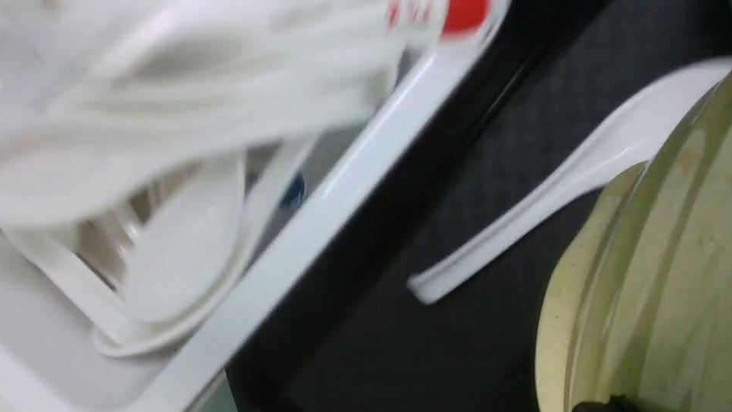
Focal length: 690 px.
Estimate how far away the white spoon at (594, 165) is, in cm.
29.2
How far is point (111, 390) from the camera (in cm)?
26.1
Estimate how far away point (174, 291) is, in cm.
29.5
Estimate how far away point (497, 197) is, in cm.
30.2
